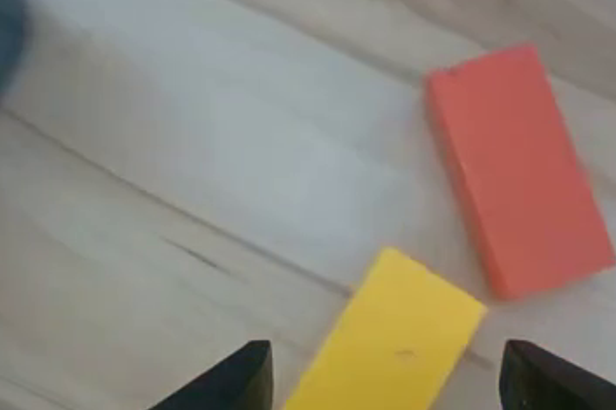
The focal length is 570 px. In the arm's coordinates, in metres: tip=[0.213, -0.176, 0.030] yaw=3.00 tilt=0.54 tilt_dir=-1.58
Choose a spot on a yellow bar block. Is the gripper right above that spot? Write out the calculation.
Yellow bar block: at (370, 388)
Going straight down, the gripper lands at: (388, 365)
Offset right in the picture ≈ -0.004 m
Offset up in the picture ≈ -0.006 m
Picture right, in the arm's axes = (cos(yaw), sin(yaw)) = (cos(3.00), sin(3.00)) = (-0.990, 0.141)
Picture up, in the arm's axes = (-sin(yaw), cos(yaw)) = (-0.141, -0.990)
Move = offset right × picture right + offset up × picture up = -0.004 × (-0.990, 0.141) + (-0.006) × (-0.141, -0.990) = (0.005, 0.005) m
Goal = tip + move = (0.213, -0.176) + (0.005, 0.005) = (0.218, -0.171) m
Length of the move = √(0.005² + 0.005²) = 0.007 m
Lined up (within 0.02 m)? 0.007 < 0.02, so yes
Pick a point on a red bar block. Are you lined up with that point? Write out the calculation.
Red bar block: at (520, 173)
Going straight down, the gripper lands at: (388, 365)
Offset right in the picture ≈ 0.034 m
Offset up in the picture ≈ 0.047 m
Picture right, in the arm's axes = (cos(yaw), sin(yaw)) = (cos(3.00), sin(3.00)) = (-0.990, 0.141)
Picture up, in the arm's axes = (-sin(yaw), cos(yaw)) = (-0.141, -0.990)
Move = offset right × picture right + offset up × picture up = 0.034 × (-0.990, 0.141) + 0.047 × (-0.141, -0.990) = (-0.040, -0.042) m
Goal = tip + move = (0.213, -0.176) + (-0.040, -0.042) = (0.173, -0.218) m
Length of the move = √((-0.040)² + (-0.042)²) = 0.058 m
Lined up (within 0.02 m)? 0.058 ≥ 0.02, so no
